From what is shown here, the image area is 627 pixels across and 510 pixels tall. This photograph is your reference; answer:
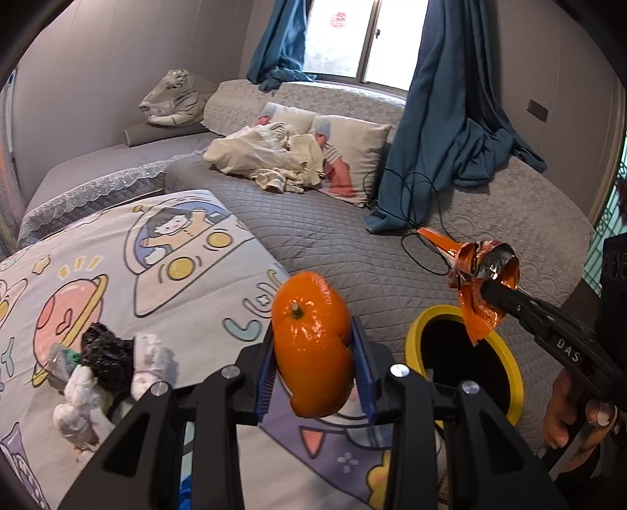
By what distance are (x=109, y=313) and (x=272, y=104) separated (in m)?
1.355

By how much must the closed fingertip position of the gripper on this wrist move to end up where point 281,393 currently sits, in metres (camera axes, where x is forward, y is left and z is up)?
(0.087, 0.032, -0.093)

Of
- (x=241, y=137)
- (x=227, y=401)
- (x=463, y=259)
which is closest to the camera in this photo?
(x=227, y=401)

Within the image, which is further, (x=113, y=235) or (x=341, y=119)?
(x=341, y=119)

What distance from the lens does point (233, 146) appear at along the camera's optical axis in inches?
34.38

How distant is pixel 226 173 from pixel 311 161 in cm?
36.7

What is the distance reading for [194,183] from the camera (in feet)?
2.847

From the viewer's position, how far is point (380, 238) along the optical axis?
2.509 ft

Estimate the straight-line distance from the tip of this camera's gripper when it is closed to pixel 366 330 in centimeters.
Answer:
45.3

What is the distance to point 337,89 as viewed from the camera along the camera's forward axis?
1.062m

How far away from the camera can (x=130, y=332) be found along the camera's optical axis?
22.6cm

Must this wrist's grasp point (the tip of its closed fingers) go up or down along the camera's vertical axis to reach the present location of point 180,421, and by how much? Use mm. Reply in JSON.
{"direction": "down", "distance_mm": 18}

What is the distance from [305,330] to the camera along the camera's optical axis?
94 mm

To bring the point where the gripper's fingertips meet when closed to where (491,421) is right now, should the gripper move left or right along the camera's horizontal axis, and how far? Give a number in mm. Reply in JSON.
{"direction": "right", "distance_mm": 55}

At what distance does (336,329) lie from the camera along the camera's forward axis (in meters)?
0.098

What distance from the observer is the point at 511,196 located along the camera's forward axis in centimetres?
69.5

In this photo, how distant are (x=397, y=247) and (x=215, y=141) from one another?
910 mm

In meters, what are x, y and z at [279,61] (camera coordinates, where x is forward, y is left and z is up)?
(1.290, 0.250, 1.527)

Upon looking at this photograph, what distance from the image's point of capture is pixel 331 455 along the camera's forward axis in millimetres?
173

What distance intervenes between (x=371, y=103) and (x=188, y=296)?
46.63 inches

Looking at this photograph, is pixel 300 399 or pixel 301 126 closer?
pixel 300 399

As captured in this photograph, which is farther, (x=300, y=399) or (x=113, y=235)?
(x=113, y=235)

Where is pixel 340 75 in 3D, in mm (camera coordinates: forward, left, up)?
(1370, -198, 1417)

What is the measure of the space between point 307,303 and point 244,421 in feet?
0.182

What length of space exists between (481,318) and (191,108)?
223.5 centimetres

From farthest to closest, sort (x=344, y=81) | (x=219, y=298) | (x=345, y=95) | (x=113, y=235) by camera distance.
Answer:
(x=344, y=81) > (x=345, y=95) > (x=113, y=235) > (x=219, y=298)

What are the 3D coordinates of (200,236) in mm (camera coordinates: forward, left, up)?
(382, 195, 52)
